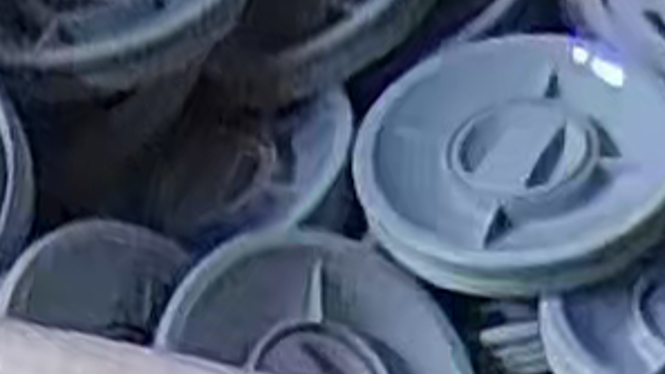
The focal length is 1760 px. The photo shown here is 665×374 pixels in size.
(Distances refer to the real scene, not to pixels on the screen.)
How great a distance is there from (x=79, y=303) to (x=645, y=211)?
0.23 metres

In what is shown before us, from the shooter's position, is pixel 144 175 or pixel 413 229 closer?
pixel 413 229

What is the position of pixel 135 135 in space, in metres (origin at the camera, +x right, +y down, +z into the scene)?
(-0.091, -0.024, 0.811)

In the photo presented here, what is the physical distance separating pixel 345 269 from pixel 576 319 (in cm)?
9.6

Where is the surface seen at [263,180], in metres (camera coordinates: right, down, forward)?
(-0.032, -0.003, 0.813)

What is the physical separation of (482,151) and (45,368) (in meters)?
0.25

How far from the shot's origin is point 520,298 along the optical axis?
718 mm

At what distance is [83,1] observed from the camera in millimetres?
782

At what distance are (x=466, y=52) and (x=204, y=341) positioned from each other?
17.6 centimetres

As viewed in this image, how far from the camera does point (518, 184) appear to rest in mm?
736

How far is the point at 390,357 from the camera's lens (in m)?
0.73

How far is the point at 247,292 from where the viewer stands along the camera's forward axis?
720mm

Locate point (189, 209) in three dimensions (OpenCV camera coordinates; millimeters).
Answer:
(-70, 11, 860)

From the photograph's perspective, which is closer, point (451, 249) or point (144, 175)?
point (451, 249)

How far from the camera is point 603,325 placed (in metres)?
0.72

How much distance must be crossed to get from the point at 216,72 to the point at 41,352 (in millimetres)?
252

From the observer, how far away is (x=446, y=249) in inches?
28.50

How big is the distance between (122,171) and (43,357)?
31.4 cm

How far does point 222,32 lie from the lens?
757 mm

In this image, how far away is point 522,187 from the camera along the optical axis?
736mm
